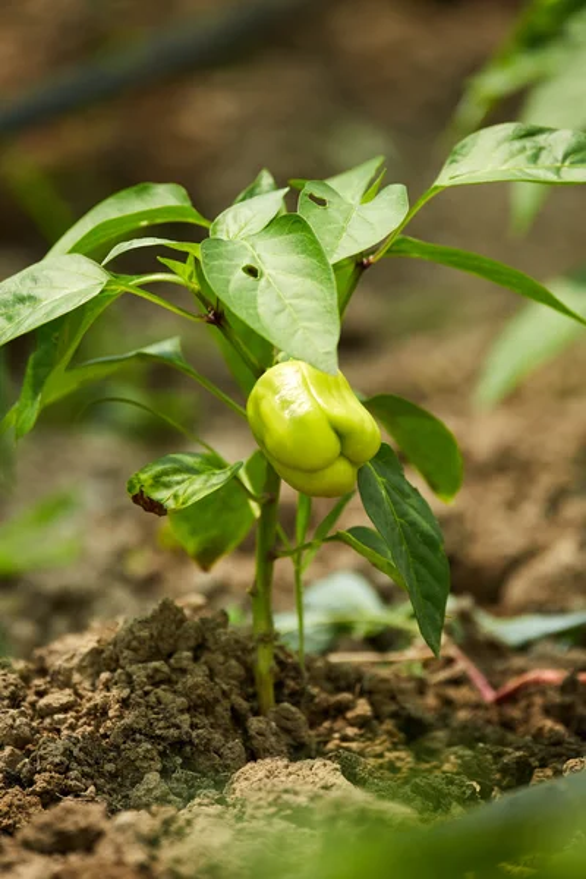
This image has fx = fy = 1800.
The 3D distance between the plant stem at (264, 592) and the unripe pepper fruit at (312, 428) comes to 13.4 cm.
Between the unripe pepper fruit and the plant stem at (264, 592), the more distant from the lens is the plant stem.
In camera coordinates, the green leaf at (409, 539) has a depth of 71.8 cm.
